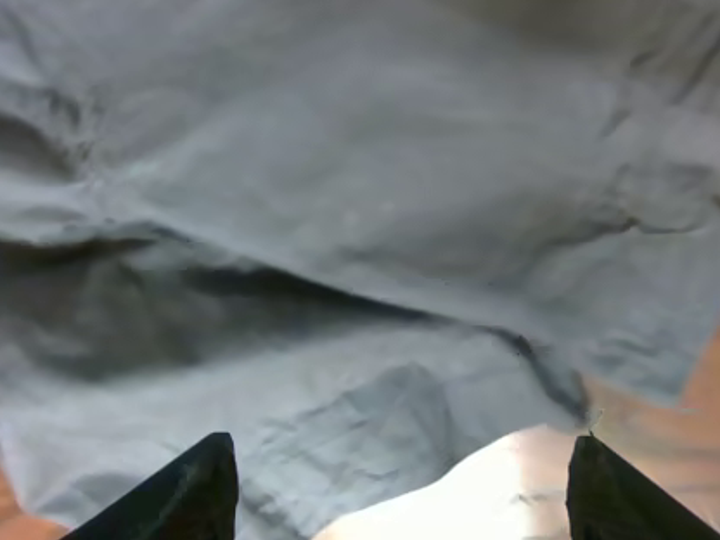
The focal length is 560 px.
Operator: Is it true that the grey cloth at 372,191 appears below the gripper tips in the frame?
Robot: no
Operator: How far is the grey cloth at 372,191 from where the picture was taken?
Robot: about 25.8 centimetres
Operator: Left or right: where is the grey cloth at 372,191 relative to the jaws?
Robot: left
